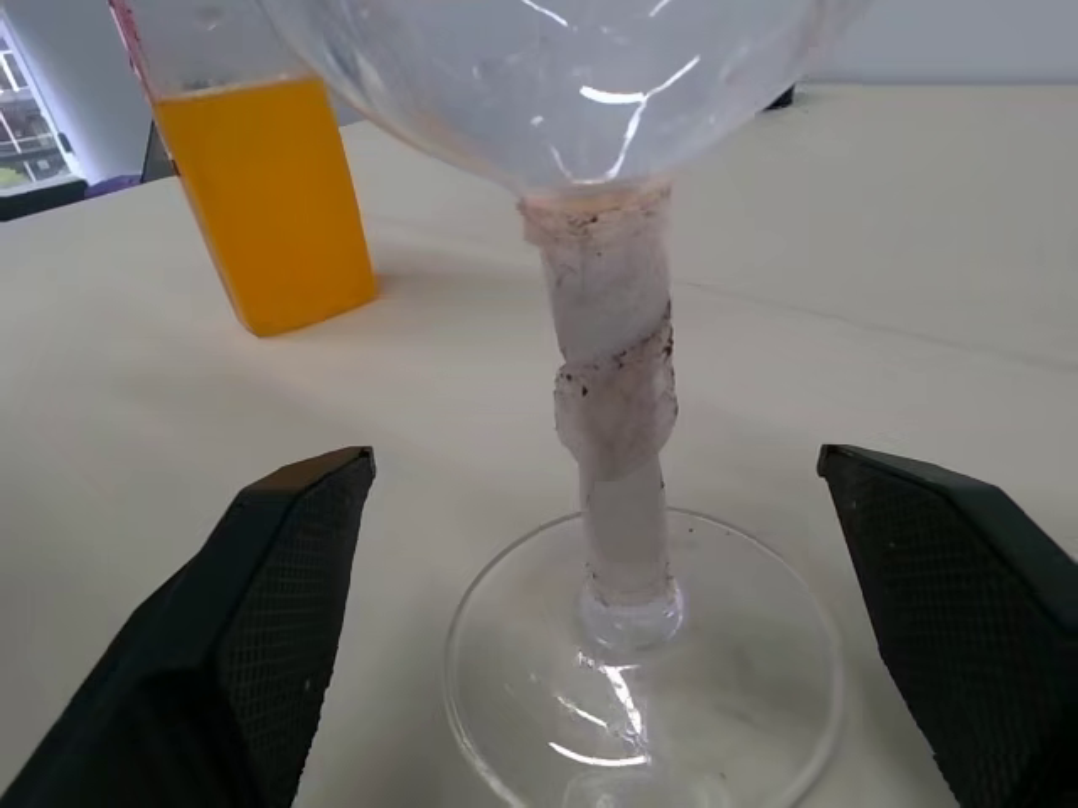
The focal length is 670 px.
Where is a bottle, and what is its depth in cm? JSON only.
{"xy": [245, 116], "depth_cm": 21.8}
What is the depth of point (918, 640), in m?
0.076
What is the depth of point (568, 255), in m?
0.071
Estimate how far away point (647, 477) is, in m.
0.091
